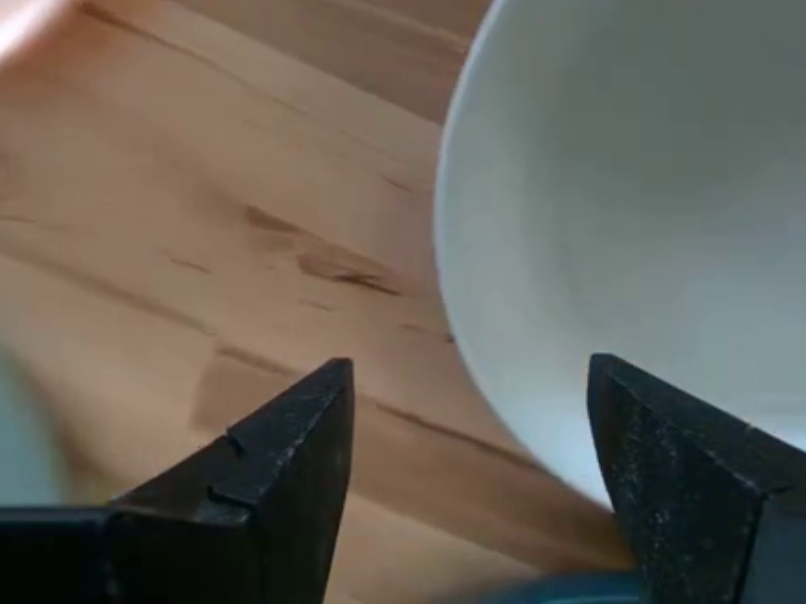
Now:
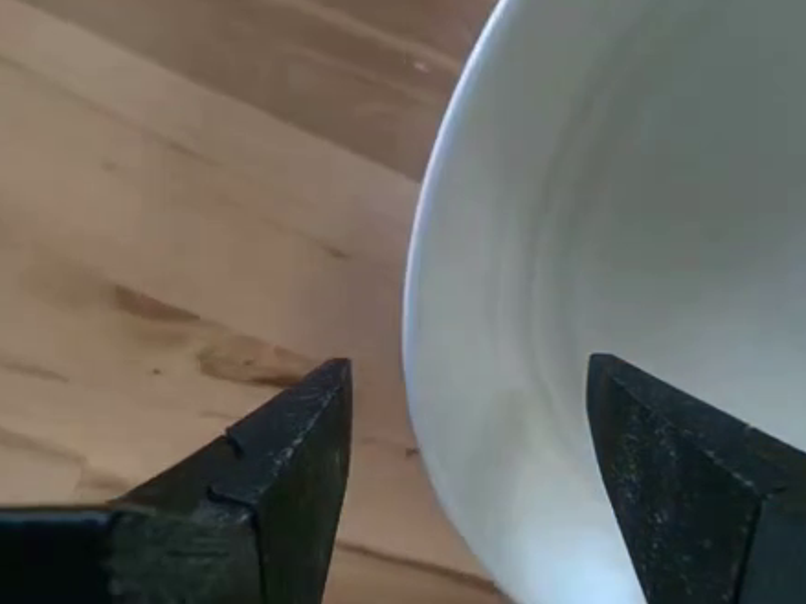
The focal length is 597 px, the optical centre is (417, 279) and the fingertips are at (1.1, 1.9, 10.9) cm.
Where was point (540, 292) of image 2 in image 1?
[543, 226]
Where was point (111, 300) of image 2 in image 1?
[244, 216]
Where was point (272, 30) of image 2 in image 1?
[362, 29]
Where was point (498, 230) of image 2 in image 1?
[508, 179]
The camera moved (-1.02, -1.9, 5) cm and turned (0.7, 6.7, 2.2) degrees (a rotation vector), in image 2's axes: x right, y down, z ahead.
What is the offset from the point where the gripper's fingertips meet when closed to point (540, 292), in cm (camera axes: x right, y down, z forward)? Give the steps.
In image 1: (543, 226)
Lens distortion: small
Corrected for the turn = (543, 226) rotated by (-0.7, -6.7, -2.2) degrees = (470, 231)
Parallax in x = 470 - 540 = -70 px
Pixels from centre = 470 - 417 = 53 px
Depth = (focal length · move right - pixels from centre · move ahead) / parallax = (597 · (-1.02) - 53 · 5) / (-70) = (-608.94 - 265) / (-70) = -873.94 / (-70) = 12.5 cm
Right of the camera = (x - centre x) · depth / focal length = (540 - 417) · 12.5 / 597 = 2.6 cm
Down from the camera = (y - centre y) · depth / focal length = (292 - 279) · 12.5 / 597 = 0.3 cm
From the fingertips = (right, down, depth) - fingertips = (2.6, 0.3, 12.5) - (1.1, 1.9, 10.9) = (1.5, -1.6, 1.6) cm
Between the fingers? no
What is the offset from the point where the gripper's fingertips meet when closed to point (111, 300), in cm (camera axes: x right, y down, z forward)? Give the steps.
In image 1: (244, 216)
Lens distortion: small
Corrected for the turn = (244, 216) rotated by (-0.7, -6.7, -2.2) degrees = (163, 229)
Parallax in y = 229 - 300 = -71 px
Pixels from centre = 229 - 279 = -50 px
Depth = (focal length · move down - pixels from centre · move ahead) / parallax = (597 · (-1.9) - (-50) · 5) / (-71) = (-1134.3 - (-250)) / (-71) = -884.3 / (-71) = 12.5 cm
Right of the camera = (x - centre x) · depth / focal length = (111 - 417) · 12.5 / 597 = -6.4 cm
Down from the camera = (y - centre y) · depth / focal length = (300 - 279) · 12.5 / 597 = 0.4 cm
From the fingertips = (right, down, depth) - fingertips = (-6.4, 0.4, 12.5) - (1.1, 1.9, 10.9) = (-7.5, -1.5, 1.6) cm
Between the fingers? no
